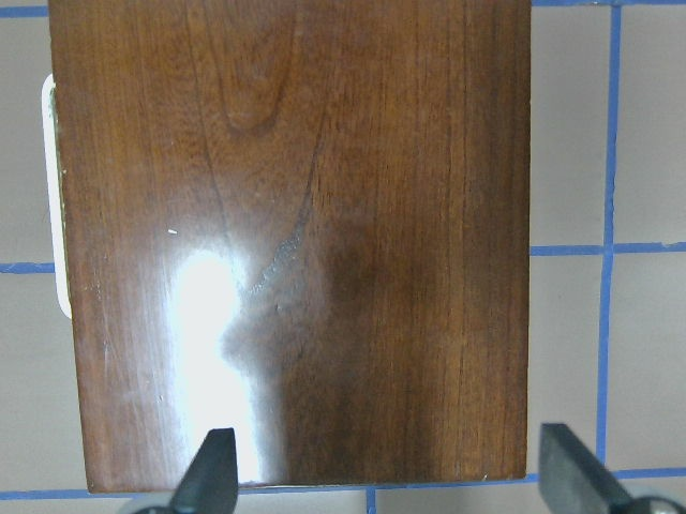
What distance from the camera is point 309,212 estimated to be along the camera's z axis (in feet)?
0.906

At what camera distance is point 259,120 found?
0.888 ft

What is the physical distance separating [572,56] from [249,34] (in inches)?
13.90

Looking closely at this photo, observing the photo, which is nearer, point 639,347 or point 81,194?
point 81,194

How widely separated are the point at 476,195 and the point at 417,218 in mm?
35

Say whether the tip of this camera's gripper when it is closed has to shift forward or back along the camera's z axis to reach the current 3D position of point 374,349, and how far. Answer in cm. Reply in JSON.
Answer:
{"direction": "forward", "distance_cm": 12.4}

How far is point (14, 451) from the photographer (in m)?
0.510

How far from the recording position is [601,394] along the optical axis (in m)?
0.516

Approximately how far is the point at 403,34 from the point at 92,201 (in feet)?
0.631

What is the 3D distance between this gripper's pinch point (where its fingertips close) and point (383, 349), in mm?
125

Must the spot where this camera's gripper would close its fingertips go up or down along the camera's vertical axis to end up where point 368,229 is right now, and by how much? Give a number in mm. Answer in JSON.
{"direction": "up", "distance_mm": 74}

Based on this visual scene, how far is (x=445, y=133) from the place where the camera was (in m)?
0.273

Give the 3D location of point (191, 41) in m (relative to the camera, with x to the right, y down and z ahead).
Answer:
(-0.083, -0.117, 0.266)

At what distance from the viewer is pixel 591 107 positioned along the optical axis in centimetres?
48.5

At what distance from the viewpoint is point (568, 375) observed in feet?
1.683

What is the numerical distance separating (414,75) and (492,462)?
22.6 centimetres

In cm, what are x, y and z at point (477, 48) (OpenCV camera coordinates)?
(7.1, -11.4, 26.9)

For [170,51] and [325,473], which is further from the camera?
[325,473]

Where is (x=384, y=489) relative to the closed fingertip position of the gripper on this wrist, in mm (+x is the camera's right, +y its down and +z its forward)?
(28, 184, 358)

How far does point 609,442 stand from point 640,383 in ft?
0.230

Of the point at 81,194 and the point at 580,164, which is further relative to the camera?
the point at 580,164

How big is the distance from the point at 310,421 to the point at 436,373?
0.078 meters

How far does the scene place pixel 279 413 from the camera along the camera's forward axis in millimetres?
287

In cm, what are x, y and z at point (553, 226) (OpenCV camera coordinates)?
(20.7, -3.3, 49.7)

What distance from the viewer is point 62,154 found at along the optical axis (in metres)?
0.270
